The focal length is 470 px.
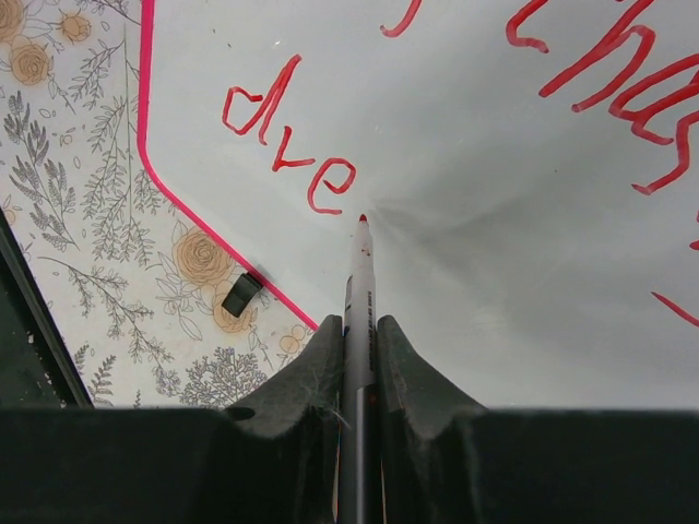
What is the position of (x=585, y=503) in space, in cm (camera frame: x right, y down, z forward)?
(1.5, 1.5, 2.9)

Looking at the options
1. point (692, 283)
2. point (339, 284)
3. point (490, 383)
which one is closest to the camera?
point (692, 283)

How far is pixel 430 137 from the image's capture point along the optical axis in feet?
0.527

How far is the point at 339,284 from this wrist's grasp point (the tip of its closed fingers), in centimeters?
9.2

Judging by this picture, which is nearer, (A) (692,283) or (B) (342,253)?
(A) (692,283)

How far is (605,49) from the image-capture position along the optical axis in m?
0.117

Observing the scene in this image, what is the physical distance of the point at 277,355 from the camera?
307mm

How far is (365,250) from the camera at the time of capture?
16.9cm

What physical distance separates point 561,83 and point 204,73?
5.80 inches

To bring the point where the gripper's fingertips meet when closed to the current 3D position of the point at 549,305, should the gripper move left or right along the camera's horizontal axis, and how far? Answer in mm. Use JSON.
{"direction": "right", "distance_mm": 71}

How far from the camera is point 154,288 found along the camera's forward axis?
1.029 ft

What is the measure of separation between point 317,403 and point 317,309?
18.5cm

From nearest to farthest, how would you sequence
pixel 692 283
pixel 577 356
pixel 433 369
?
pixel 433 369 < pixel 692 283 < pixel 577 356

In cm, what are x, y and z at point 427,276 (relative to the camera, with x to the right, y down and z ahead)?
(3.3, 0.6, 20.1)

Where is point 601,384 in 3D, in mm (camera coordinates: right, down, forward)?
(98, 48, 180)

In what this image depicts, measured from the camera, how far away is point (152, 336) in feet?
1.031

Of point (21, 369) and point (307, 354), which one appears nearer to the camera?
point (307, 354)

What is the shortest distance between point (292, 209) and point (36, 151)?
210 mm

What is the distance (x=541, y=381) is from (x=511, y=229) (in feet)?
0.248

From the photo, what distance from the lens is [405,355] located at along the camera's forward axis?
0.350 ft

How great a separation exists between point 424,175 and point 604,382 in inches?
4.18

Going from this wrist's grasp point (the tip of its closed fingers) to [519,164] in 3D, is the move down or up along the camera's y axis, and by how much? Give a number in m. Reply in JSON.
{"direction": "up", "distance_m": 0.051}

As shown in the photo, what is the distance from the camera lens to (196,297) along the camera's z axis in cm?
31.1

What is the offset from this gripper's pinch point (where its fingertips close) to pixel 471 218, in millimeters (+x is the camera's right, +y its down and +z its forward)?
(41, -36, 22)

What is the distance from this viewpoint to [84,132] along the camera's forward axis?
0.317 meters

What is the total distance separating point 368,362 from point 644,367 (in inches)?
4.36

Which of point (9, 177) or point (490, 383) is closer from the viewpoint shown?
point (490, 383)
